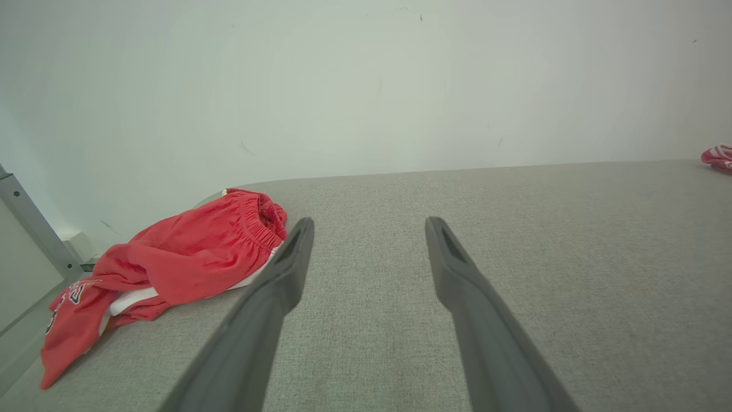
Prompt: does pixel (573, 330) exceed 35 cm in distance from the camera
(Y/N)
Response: N.

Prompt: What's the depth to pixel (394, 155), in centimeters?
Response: Approx. 64.3 cm.

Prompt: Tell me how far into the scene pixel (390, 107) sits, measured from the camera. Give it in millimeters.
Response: Approx. 594 mm.

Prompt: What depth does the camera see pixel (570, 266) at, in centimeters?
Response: Approx. 25.5 cm.

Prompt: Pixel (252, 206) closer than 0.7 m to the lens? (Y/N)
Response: Y.

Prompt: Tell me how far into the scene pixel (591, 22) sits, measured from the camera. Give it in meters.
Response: Approx. 0.511 m.

